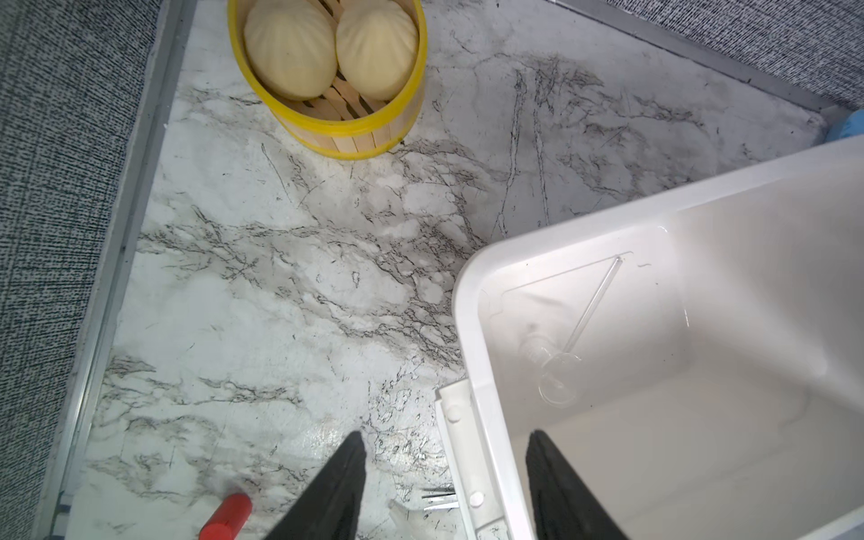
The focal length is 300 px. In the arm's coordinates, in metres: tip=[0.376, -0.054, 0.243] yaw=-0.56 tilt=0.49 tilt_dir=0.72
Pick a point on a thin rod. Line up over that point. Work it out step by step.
Thin rod: at (594, 303)
Where the gripper would land: (408, 327)
Gap right in the image ≈ 0.218 m
Gap up in the image ≈ 0.021 m
Image right, in the arm's axes = (cos(yaw), sin(yaw)) = (cos(-0.56), sin(-0.56)) = (0.847, -0.531)
Image up, in the arm's axes = (-sin(yaw), cos(yaw)) = (0.531, 0.847)
Move = gap right · image right + gap up · image up = 0.218 · (0.847, -0.531) + 0.021 · (0.531, 0.847) = (0.196, -0.098) m
Goal = tip + move = (0.376, -0.054) + (0.196, -0.098) = (0.572, -0.152) m
Distance to move = √(0.196² + (-0.098)²) = 0.219 m
Lined up to begin with (within 0.02 m)? 0.219 ≥ 0.02, so no
